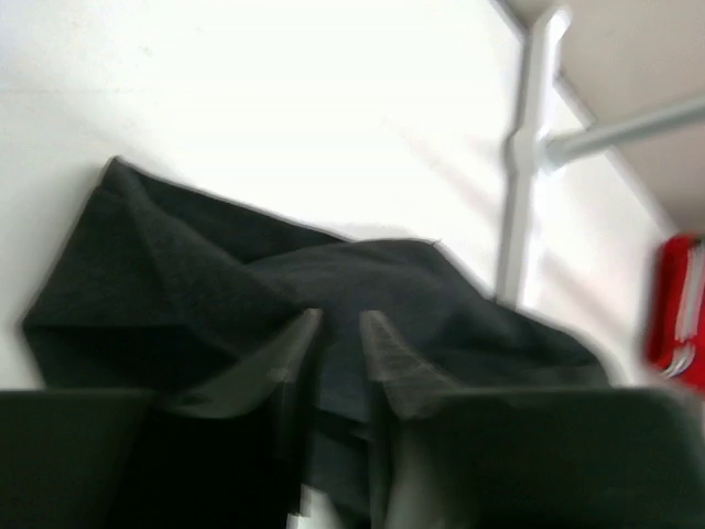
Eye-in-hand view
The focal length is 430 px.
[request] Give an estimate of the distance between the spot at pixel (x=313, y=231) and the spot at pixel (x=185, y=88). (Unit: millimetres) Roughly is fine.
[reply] 103
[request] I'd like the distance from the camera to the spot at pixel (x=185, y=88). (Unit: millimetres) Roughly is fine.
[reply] 230
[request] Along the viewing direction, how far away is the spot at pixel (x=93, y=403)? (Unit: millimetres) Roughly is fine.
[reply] 34
